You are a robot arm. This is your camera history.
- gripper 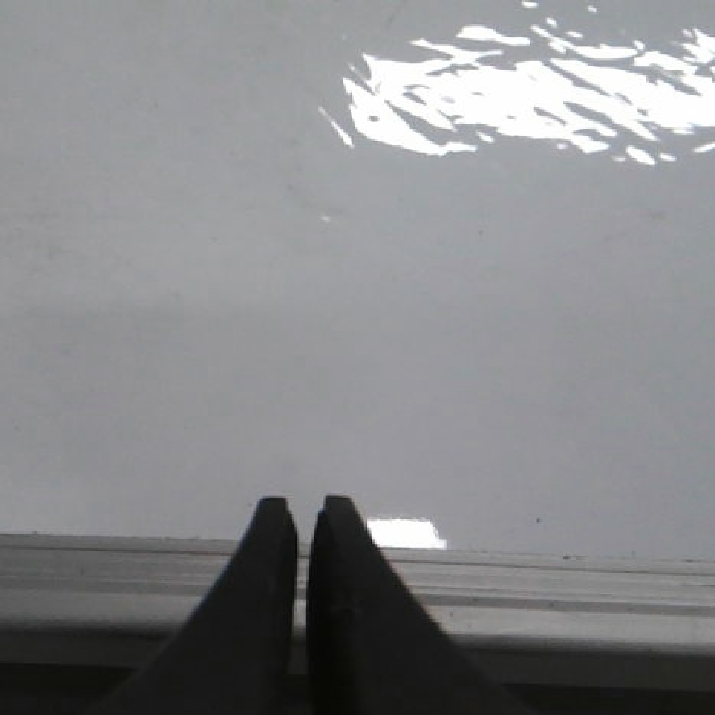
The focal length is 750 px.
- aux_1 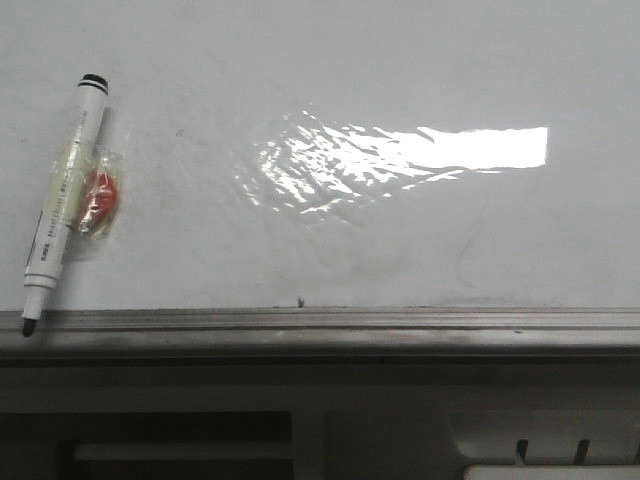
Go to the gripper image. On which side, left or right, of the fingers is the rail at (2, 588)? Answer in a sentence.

With respect to the fingers, the rail at (2, 588) is located on the left.

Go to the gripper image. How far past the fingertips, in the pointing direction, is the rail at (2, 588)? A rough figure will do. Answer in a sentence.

Depth-wise, along the approach, the rail at (2, 588) lies in front of the fingers by 36 mm.

